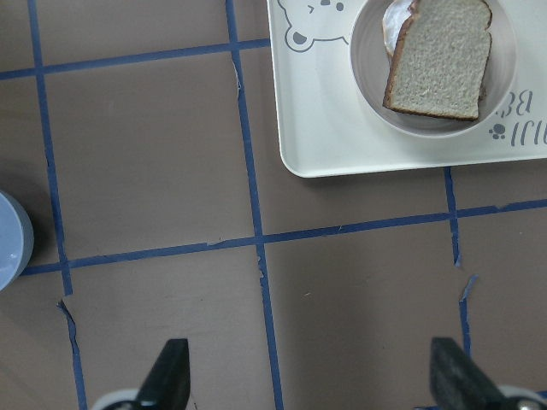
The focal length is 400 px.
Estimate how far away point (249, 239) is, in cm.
48.5
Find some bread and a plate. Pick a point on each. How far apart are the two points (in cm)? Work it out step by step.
Bread: pixel (440, 59), depth ≈ 44.2 cm
Plate: pixel (367, 59), depth ≈ 48.0 cm
Gap in the image plane ≈ 7.5 cm
Depth gap = 48.0 − 44.2 = 3.8 cm
Straight-line distance = √(gap in the image plane² + depth gap²) = √(7.5² + 3.8²) = 8.4 cm
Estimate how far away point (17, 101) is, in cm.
48.0
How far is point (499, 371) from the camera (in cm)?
48.3
